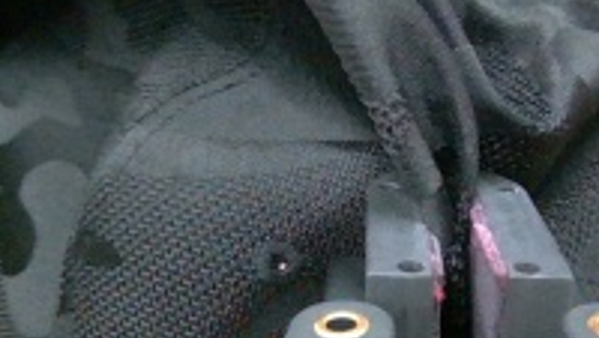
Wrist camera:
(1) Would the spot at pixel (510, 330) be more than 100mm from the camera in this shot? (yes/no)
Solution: No.
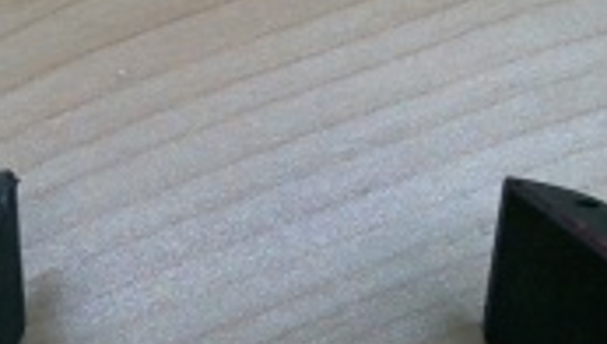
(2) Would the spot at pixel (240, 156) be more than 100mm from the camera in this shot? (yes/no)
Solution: Yes.
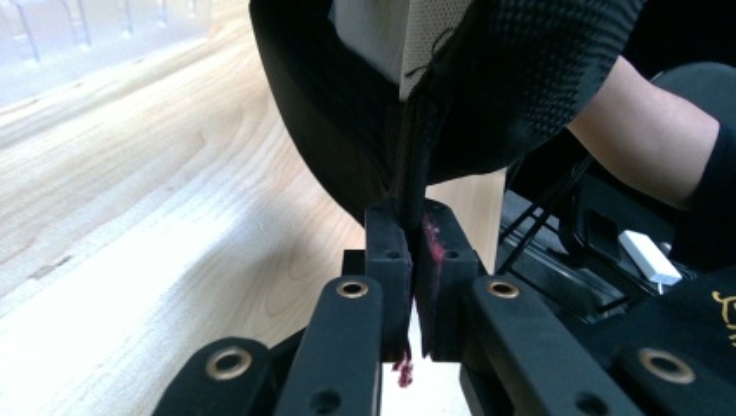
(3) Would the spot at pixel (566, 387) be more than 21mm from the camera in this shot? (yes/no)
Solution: Yes.
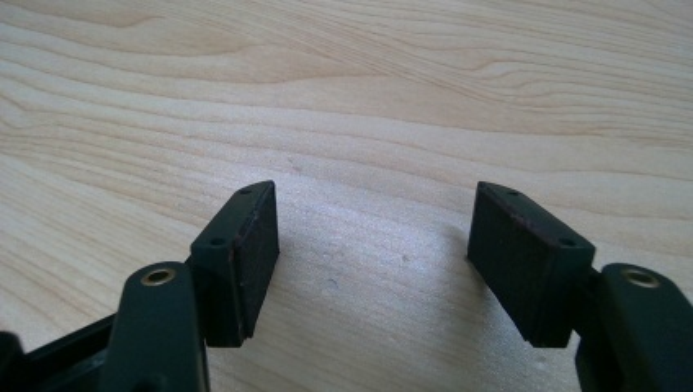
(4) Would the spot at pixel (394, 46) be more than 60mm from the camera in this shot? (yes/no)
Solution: Yes.
